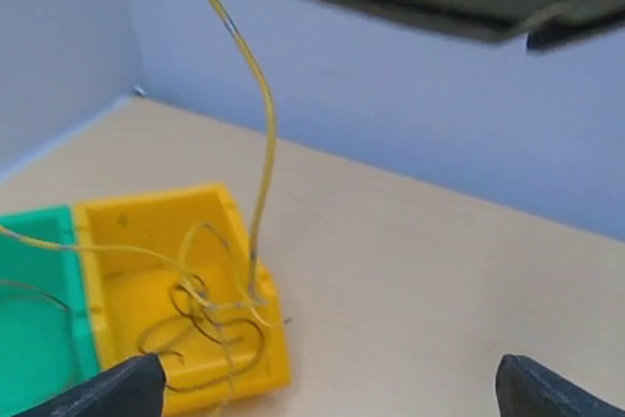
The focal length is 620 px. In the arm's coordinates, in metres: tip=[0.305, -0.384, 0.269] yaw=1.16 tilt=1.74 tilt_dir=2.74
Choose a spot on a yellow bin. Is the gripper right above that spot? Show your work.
Yellow bin: at (136, 300)
Where the gripper would land: below the image
Gap right in the image ≈ -0.153 m
Gap up in the image ≈ 0.281 m
Image right, in the arm's axes = (cos(yaw), sin(yaw)) = (cos(1.16), sin(1.16)) = (0.399, 0.917)
Image up, in the arm's axes = (-sin(yaw), cos(yaw)) = (-0.917, 0.399)
Move = gap right × image right + gap up × image up = -0.153 × (0.399, 0.917) + 0.281 × (-0.917, 0.399) = (-0.319, -0.028) m
Target = tip + move = (0.305, -0.384) + (-0.319, -0.028) = (-0.014, -0.412) m
Length of the move = √((-0.319)² + (-0.028)²) = 0.320 m
Lined up (within 0.02 m)? 0.320 ≥ 0.02, so no
